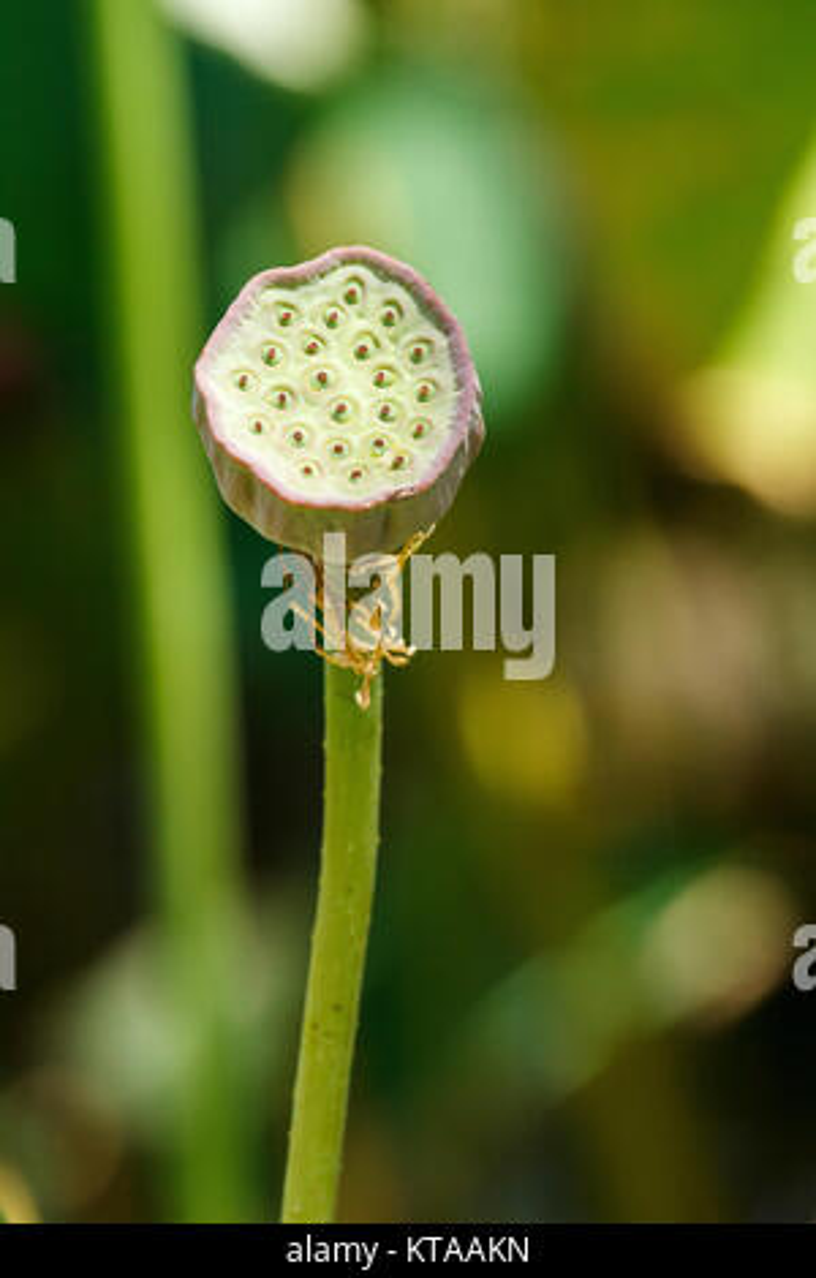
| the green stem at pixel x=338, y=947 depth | 0.73 m |
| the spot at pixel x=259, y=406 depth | 0.74 m |
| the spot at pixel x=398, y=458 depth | 0.73 m |
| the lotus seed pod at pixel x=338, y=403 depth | 0.76 m |
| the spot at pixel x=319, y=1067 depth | 0.74 m |
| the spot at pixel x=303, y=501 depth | 0.71 m |
